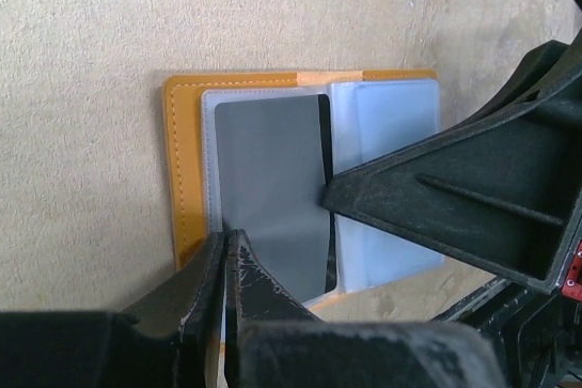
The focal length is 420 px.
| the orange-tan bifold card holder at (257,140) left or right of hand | right |
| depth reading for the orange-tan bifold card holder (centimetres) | 15.6 |
